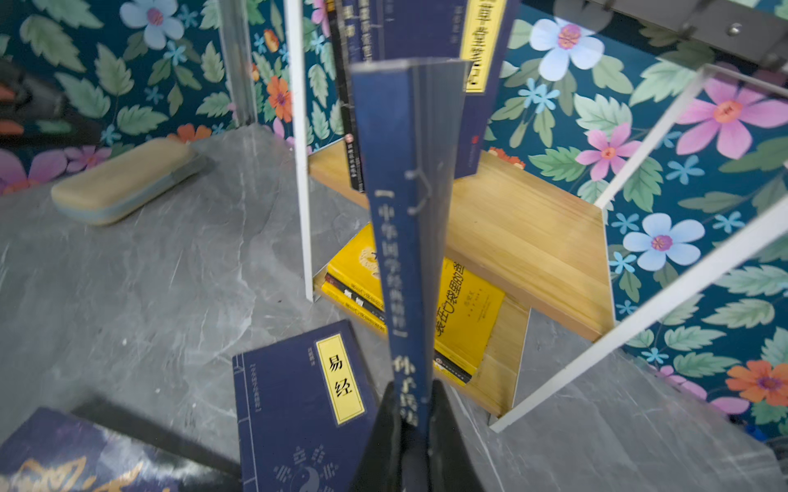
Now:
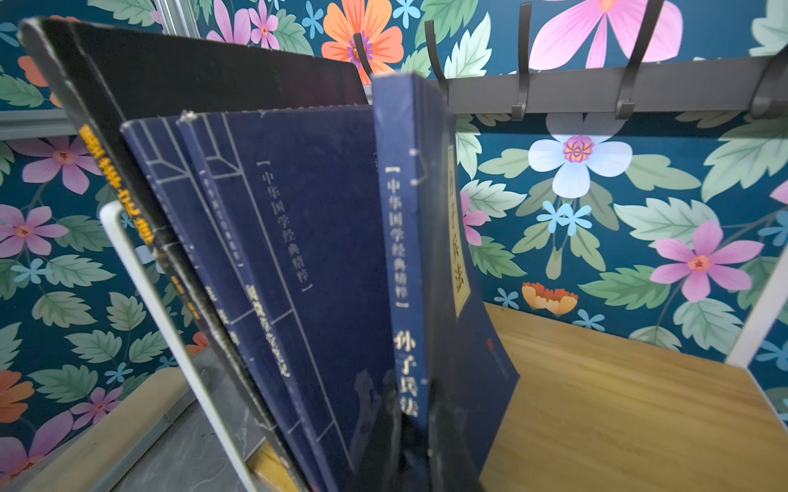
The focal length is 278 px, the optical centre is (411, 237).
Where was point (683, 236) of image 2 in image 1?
[607, 130]
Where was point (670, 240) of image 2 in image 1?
[598, 131]
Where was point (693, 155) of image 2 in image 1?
[637, 66]
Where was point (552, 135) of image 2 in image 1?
[554, 18]
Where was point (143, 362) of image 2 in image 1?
[130, 134]
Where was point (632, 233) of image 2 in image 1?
[578, 120]
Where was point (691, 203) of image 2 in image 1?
[622, 105]
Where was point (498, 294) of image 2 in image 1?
hidden
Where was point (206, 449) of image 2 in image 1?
[211, 208]
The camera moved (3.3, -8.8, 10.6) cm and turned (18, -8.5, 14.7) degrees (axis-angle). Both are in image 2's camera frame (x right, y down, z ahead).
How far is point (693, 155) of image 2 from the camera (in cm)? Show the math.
Same point in image 1: (637, 66)
Lens distortion: small, but non-square pixels can throw off triangulation
Depth by eye ≈ 23.8 cm
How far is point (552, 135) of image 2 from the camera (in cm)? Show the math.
Same point in image 1: (554, 18)
Lens distortion: small, but non-square pixels can throw off triangulation
Depth by eye ≈ 28.3 cm
